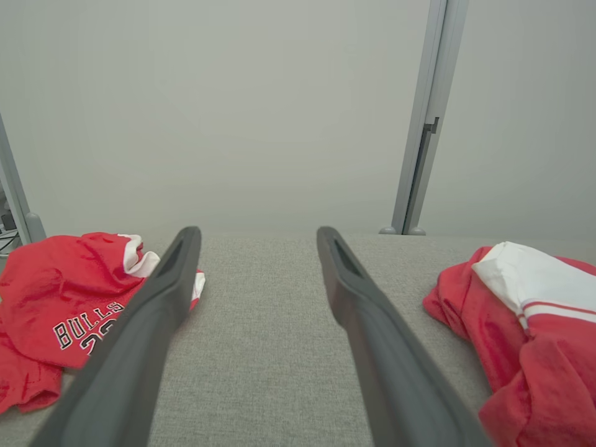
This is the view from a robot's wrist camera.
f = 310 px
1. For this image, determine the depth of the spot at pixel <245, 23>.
approximately 58.1 centimetres
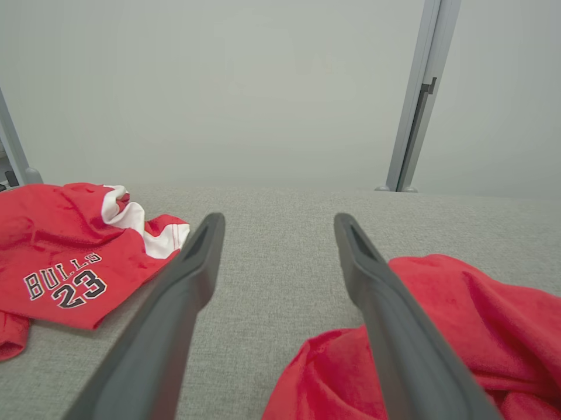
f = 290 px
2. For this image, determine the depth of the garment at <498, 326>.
approximately 16.1 centimetres
